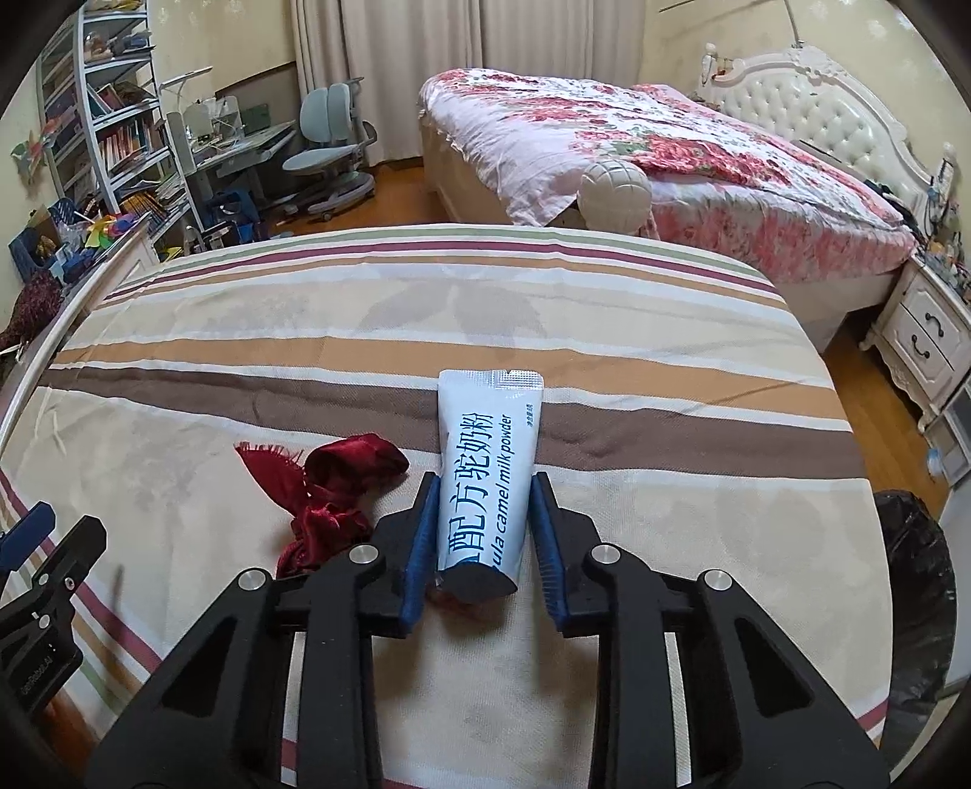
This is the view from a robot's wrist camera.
> How wide is the milk powder sachet @ (486, 480) where the fingers would close on it?
2.7 cm wide.
> The milk powder sachet @ (486, 480) is how far from the camera?
The milk powder sachet @ (486, 480) sits about 10.7 cm away.
> the depth at the red cloth scrap @ (328, 492)?
Approximately 10.5 cm.
> What's the straight distance from the red cloth scrap @ (328, 492) over to the milk powder sachet @ (486, 480)?
4.9 cm or so.
